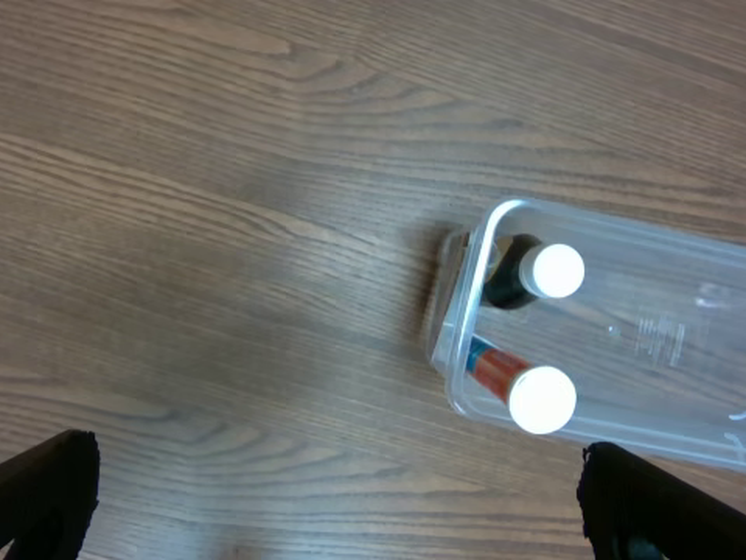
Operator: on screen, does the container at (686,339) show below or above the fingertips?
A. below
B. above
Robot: B.
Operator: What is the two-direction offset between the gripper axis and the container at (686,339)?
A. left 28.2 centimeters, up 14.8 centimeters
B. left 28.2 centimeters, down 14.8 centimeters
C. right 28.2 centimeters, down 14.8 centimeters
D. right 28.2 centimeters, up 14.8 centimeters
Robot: C.
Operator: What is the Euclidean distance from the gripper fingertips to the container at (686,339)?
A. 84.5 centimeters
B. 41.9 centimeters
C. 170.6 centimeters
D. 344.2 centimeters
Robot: B.
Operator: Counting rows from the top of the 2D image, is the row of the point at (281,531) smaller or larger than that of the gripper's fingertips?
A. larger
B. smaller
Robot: A.
